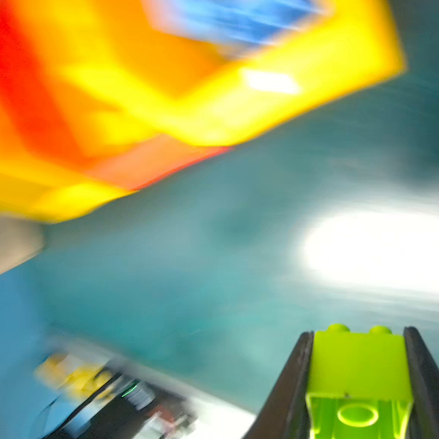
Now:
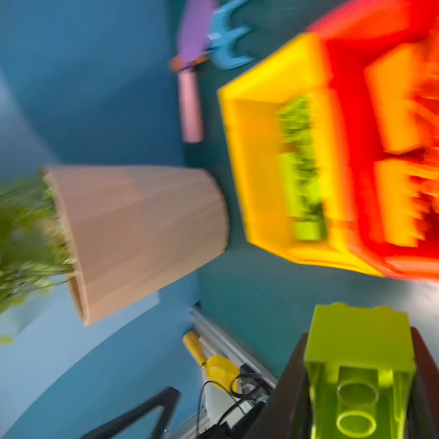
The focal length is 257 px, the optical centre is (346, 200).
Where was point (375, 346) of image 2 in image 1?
moved
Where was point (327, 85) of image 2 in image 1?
out of view
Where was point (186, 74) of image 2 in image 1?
out of view
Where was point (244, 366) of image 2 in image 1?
[105, 359]
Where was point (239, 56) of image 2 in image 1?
out of view
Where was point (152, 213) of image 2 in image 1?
out of view
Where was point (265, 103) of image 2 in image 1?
out of view
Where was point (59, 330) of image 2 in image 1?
out of view
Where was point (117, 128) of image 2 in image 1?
out of view
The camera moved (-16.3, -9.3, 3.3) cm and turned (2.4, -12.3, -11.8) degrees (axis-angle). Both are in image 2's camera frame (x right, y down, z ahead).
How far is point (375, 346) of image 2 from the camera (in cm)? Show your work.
Match in image 1: it moved, so can't triangulate
Estimated depth ≈ 6.9 cm
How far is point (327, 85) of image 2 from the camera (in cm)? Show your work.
Match in image 1: out of view, so can't triangulate
Estimated depth ≈ 16.8 cm
